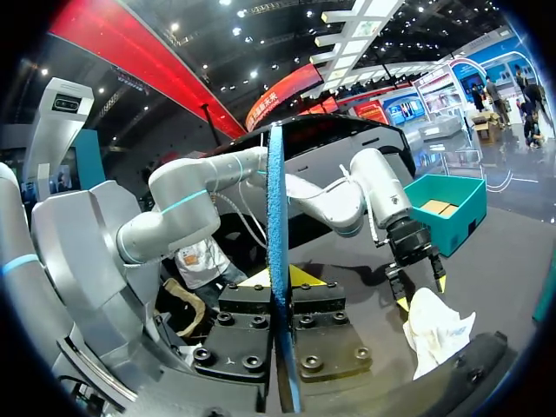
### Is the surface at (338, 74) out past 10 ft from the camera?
yep

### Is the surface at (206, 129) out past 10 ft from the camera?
yep

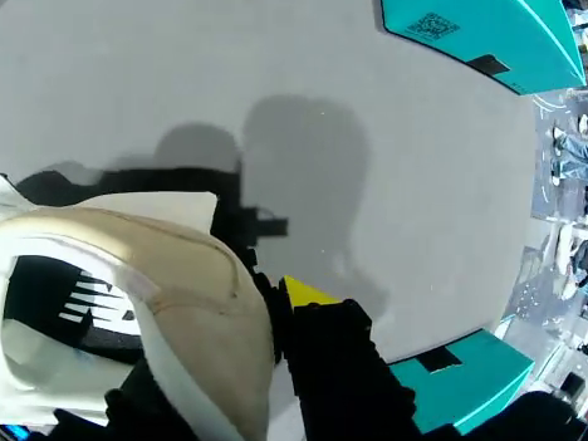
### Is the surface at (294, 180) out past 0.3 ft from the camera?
yep

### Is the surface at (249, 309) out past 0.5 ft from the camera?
nope

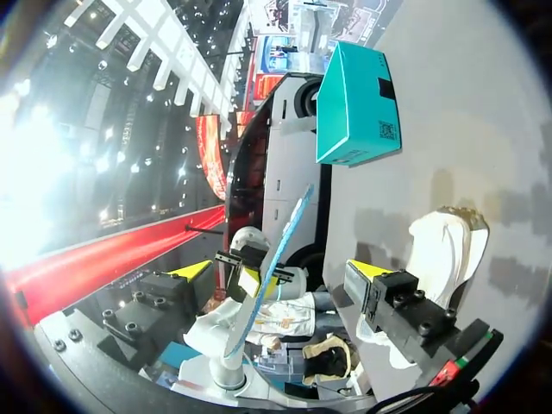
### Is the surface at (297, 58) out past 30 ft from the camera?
nope

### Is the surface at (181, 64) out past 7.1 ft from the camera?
yep

